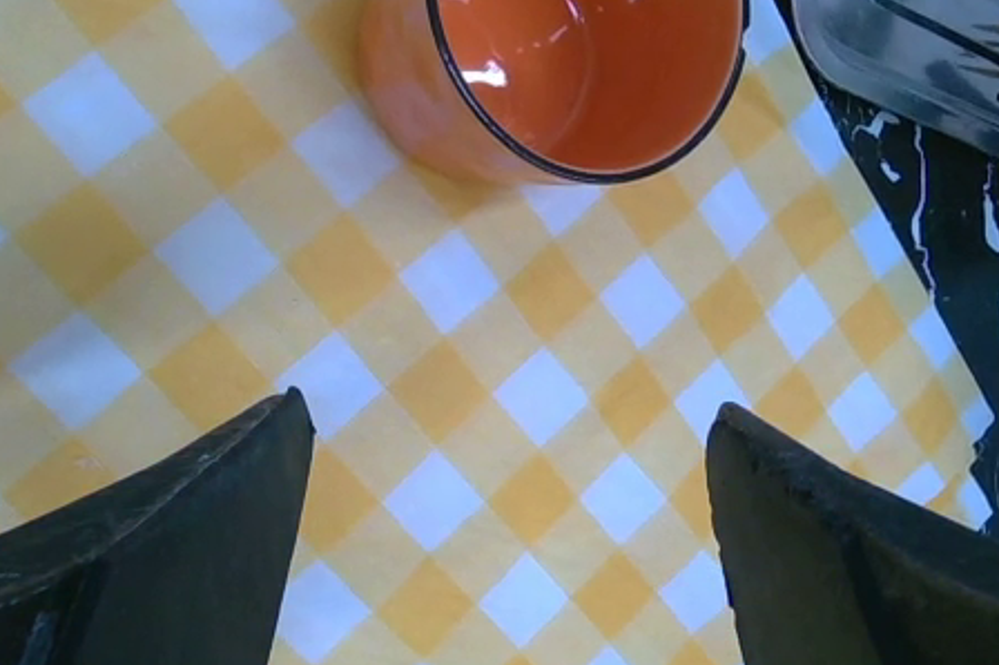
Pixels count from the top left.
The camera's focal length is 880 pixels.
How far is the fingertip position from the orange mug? approximately 7 inches
